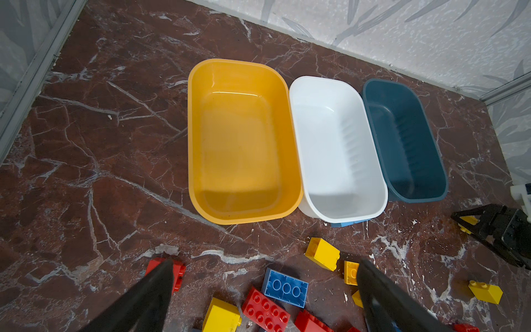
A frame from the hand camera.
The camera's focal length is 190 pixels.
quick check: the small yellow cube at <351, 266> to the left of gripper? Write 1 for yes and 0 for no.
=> 0
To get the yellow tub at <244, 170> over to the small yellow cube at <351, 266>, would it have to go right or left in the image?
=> right
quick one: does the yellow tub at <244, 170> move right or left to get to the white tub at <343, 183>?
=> right
